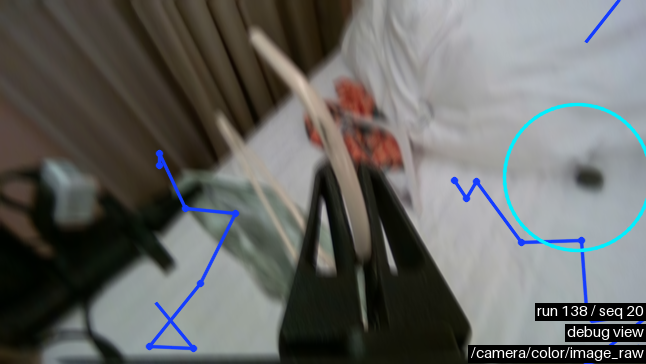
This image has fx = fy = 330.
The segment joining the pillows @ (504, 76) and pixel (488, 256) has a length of 43 cm.
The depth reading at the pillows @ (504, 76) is 77 cm.
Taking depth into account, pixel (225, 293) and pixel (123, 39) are 128 cm apart.
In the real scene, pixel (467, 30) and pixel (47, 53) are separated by 151 cm, point to point.
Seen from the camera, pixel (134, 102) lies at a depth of 154 cm.
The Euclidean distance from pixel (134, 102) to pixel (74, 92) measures 23 cm.
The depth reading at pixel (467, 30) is 81 cm.
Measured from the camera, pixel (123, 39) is 144 cm away.
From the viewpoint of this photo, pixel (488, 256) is 76 cm away.
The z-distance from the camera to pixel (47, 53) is 125 cm.
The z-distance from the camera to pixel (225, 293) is 83 cm.
